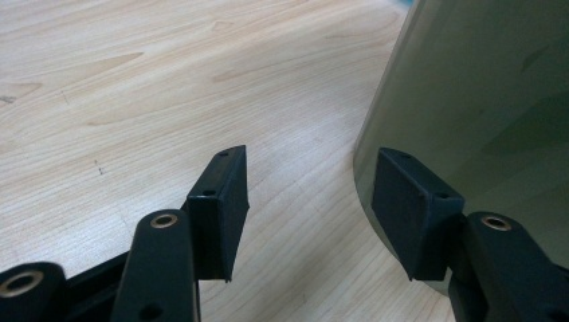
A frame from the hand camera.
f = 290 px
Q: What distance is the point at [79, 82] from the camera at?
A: 20.8cm
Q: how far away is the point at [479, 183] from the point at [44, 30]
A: 31.0cm
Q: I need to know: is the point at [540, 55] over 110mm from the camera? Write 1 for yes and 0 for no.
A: 0
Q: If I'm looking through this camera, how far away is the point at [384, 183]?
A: 10.0cm
